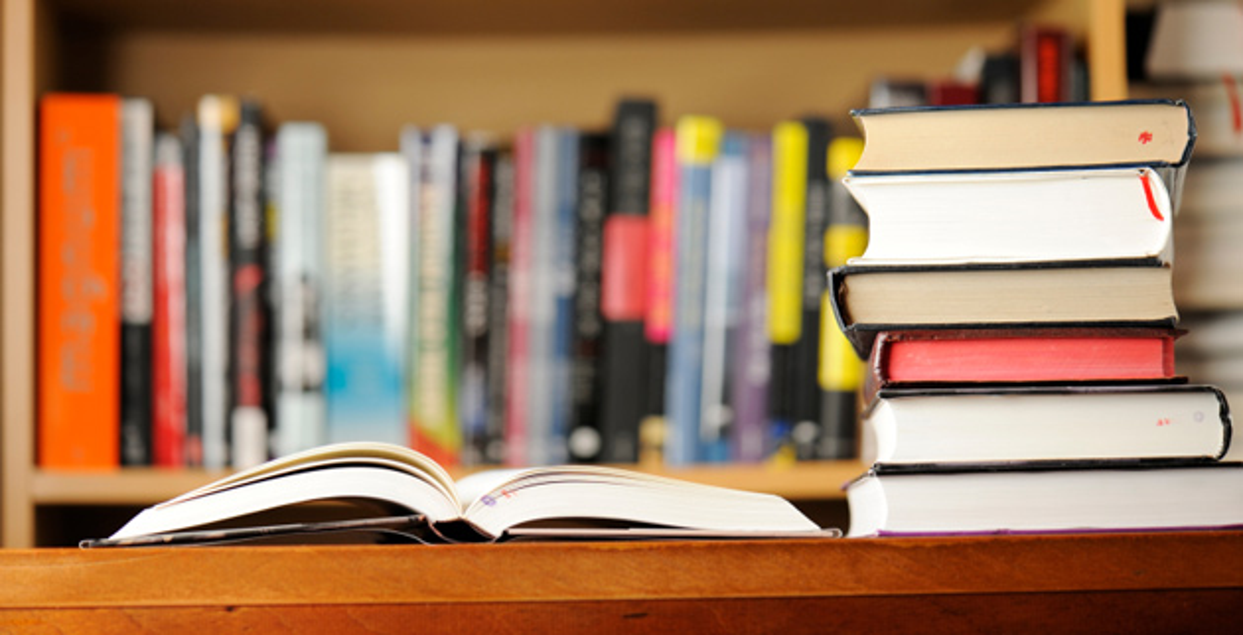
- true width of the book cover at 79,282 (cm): 5
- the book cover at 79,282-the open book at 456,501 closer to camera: open book
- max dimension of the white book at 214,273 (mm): 237
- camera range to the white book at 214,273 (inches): 42
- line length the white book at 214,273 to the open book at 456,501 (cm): 39
